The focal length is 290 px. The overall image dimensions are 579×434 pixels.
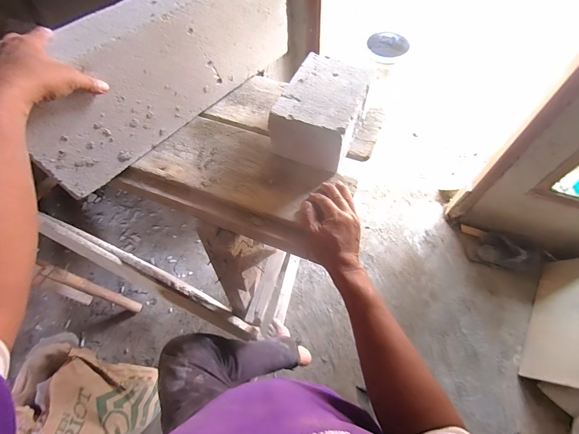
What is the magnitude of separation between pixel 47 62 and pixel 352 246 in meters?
0.462

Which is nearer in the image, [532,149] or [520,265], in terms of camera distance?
[532,149]

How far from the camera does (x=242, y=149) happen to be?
0.562 meters

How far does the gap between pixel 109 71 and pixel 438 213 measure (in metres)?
1.624

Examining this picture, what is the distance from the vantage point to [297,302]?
4.747 ft

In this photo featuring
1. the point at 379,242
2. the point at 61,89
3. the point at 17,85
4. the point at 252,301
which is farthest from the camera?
the point at 379,242

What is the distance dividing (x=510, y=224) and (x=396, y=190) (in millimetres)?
572

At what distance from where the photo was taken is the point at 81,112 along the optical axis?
0.431 meters

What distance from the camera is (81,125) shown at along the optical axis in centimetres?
44.0

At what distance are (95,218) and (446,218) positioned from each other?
200.3 cm

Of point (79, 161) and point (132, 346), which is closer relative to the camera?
point (79, 161)

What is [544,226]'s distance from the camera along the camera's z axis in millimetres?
1304

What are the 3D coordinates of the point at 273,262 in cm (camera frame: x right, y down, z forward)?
(-4.7, 13.7, 88.1)

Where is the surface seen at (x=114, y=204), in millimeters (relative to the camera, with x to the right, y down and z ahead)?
(-1051, -79, 1763)

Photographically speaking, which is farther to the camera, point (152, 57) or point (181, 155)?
point (181, 155)

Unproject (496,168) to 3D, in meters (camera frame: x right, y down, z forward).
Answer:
(0.869, -0.204, 1.193)

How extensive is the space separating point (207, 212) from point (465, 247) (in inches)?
56.86

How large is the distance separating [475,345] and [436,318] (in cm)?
17.9

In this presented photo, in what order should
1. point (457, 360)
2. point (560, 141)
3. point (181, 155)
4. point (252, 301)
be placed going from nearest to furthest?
point (181, 155)
point (252, 301)
point (560, 141)
point (457, 360)

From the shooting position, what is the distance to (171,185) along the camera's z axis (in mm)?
538

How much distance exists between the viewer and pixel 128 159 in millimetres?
537

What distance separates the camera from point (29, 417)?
33.25 inches

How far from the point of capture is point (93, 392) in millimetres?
968
